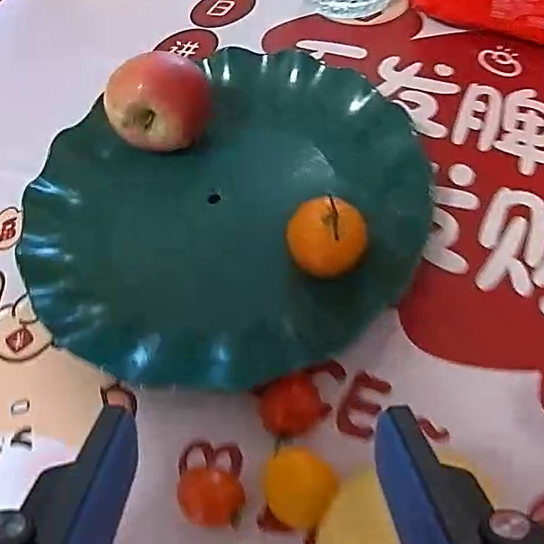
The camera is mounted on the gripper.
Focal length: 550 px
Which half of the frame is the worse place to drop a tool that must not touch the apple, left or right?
left

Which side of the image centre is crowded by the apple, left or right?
left

